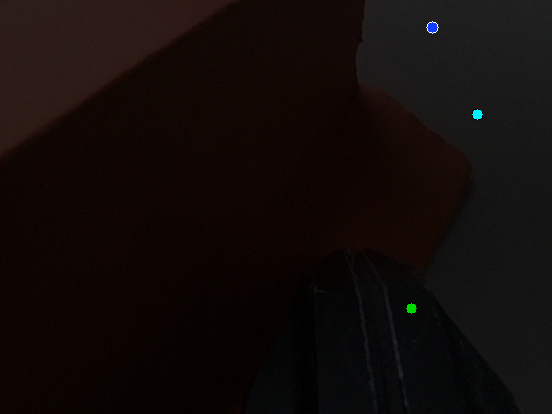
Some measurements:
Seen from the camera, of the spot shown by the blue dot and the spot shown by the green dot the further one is the spot shown by the blue dot.
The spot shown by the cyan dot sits thirteen centimetres from the camera.
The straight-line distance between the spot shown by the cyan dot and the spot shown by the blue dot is three centimetres.
